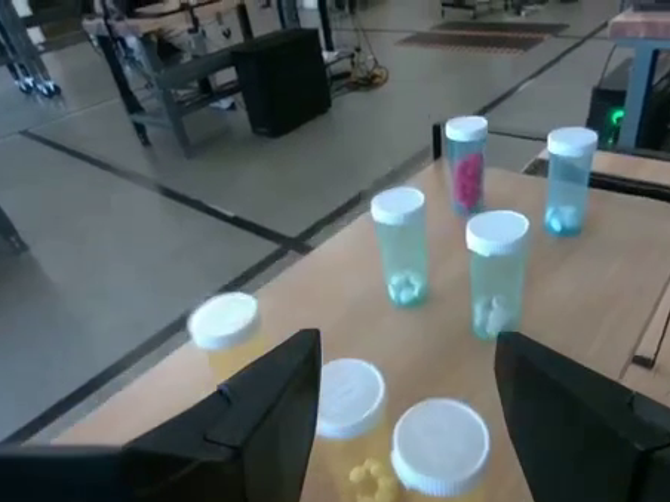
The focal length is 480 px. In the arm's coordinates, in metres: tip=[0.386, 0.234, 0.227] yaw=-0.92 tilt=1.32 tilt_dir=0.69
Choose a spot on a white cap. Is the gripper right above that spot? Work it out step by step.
White cap: pixel (440, 431)
Going straight down, the gripper lands at: (429, 446)
Offset right in the image: about 0.004 m
Offset up in the image: about 0.003 m
Image right, in the arm's axes = (cos(yaw), sin(yaw)) = (cos(-0.92), sin(-0.92)) = (0.606, -0.796)
Image up, in the arm's axes = (-sin(yaw), cos(yaw)) = (0.796, 0.606)
Move = offset right * image right + offset up * image up = 0.004 * (0.606, -0.796) + 0.003 * (0.796, 0.606) = (0.005, -0.001) m
New position = tip + move = (0.386, 0.234) + (0.005, -0.001) = (0.391, 0.233) m
Length of the move = sqrt(0.005^2 + (-0.001)^2) = 0.005 m
Lined up (within 0.02 m)? 0.005 < 0.02, so yes
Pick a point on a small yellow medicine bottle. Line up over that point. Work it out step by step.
Small yellow medicine bottle: pixel (352, 400)
Going straight down, the gripper lands at: (429, 446)
Offset right in the image: about -0.022 m
Offset up in the image: about 0.018 m
Image right, in the arm's axes = (cos(yaw), sin(yaw)) = (cos(-0.92), sin(-0.92)) = (0.606, -0.796)
Image up, in the arm's axes = (-sin(yaw), cos(yaw)) = (0.796, 0.606)
Move = offset right * image right + offset up * image up = -0.022 * (0.606, -0.796) + 0.018 * (0.796, 0.606) = (0.001, 0.028) m
New position = tip + move = (0.386, 0.234) + (0.001, 0.028) = (0.387, 0.262) m
Length of the move = sqrt(0.001^2 + 0.028^2) = 0.028 m
Lined up already (within 0.02 m)? 0.028 >= 0.02, so no
